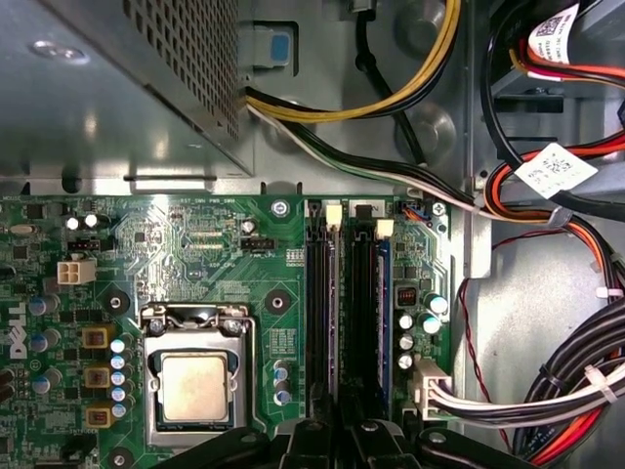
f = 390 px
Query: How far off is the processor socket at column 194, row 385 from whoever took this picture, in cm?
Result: 17.5 centimeters
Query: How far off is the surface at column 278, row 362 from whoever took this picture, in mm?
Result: 179 millimeters
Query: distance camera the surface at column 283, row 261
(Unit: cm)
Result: 17.9 centimeters
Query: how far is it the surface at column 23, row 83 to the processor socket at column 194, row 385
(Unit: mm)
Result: 147 millimeters
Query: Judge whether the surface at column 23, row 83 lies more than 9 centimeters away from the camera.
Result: no
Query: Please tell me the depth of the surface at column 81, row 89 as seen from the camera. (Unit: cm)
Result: 6.2 centimeters
